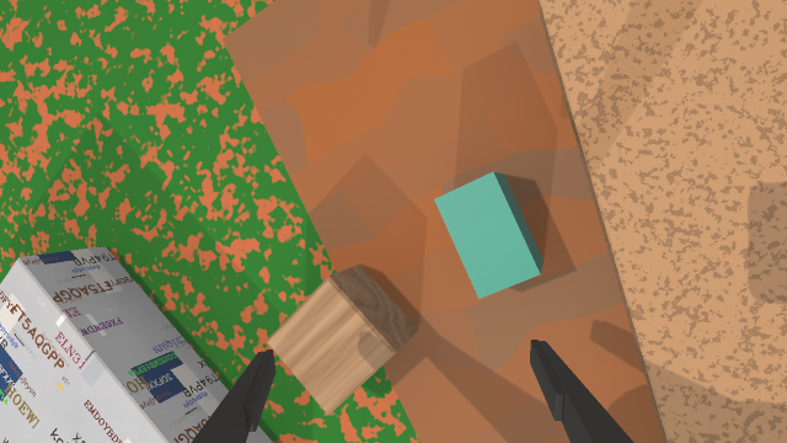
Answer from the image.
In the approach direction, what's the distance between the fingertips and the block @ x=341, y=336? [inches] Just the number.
1.5
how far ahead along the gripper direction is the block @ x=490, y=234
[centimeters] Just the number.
3.3
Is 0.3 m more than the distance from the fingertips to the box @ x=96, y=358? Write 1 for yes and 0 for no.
1
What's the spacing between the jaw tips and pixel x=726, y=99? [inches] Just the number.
5.1
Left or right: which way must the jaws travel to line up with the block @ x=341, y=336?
left
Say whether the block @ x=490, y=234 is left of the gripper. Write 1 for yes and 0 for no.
0
